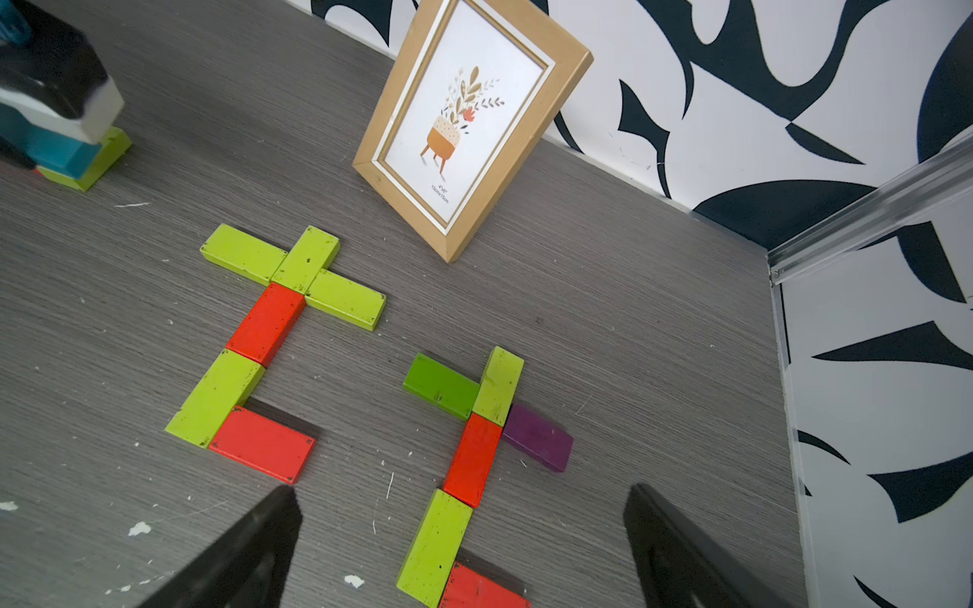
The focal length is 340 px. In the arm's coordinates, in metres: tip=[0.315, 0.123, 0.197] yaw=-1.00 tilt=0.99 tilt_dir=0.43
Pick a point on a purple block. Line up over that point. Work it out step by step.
Purple block: at (532, 433)
Where the gripper would land: (418, 505)
Error right in the picture ≈ 0.089 m
Error up in the picture ≈ 0.050 m
Picture right, in the arm's axes = (cos(yaw), sin(yaw)) = (cos(-1.00), sin(-1.00)) = (0.540, -0.841)
Picture up, in the arm's axes = (-sin(yaw), cos(yaw)) = (0.841, 0.540)
Move = error right · picture right + error up · picture up = 0.089 · (0.540, -0.841) + 0.050 · (0.841, 0.540) = (0.090, -0.048) m
Target = tip + move = (0.315, 0.123) + (0.090, -0.048) = (0.405, 0.075) m
Distance to move = √(0.090² + (-0.048)²) = 0.102 m
Lined up before moving (within 0.02 m)? 0.102 ≥ 0.02, so no
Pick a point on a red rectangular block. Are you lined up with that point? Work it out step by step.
Red rectangular block: at (471, 465)
Where the gripper would land: (418, 505)
Error right in the picture ≈ 0.037 m
Error up in the picture ≈ 0.026 m
Picture right, in the arm's axes = (cos(yaw), sin(yaw)) = (cos(-1.00), sin(-1.00)) = (0.540, -0.841)
Picture up, in the arm's axes = (-sin(yaw), cos(yaw)) = (0.841, 0.540)
Move = error right · picture right + error up · picture up = 0.037 · (0.540, -0.841) + 0.026 · (0.841, 0.540) = (0.042, -0.017) m
Target = tip + move = (0.315, 0.123) + (0.042, -0.017) = (0.357, 0.106) m
Distance to move = √(0.042² + (-0.017)²) = 0.045 m
Lined up (within 0.02 m)? 0.045 ≥ 0.02, so no
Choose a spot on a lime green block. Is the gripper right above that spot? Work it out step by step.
Lime green block: at (423, 575)
Where the gripper would land: (418, 505)
Error right in the picture ≈ 0.007 m
Error up in the picture ≈ -0.038 m
Picture right, in the arm's axes = (cos(yaw), sin(yaw)) = (cos(-1.00), sin(-1.00)) = (0.540, -0.841)
Picture up, in the arm's axes = (-sin(yaw), cos(yaw)) = (0.841, 0.540)
Move = error right · picture right + error up · picture up = 0.007 · (0.540, -0.841) + (-0.038) · (0.841, 0.540) = (-0.028, -0.026) m
Target = tip + move = (0.315, 0.123) + (-0.028, -0.026) = (0.287, 0.097) m
Distance to move = √((-0.028)² + (-0.026)²) = 0.038 m
Lined up (within 0.02 m)? 0.038 ≥ 0.02, so no
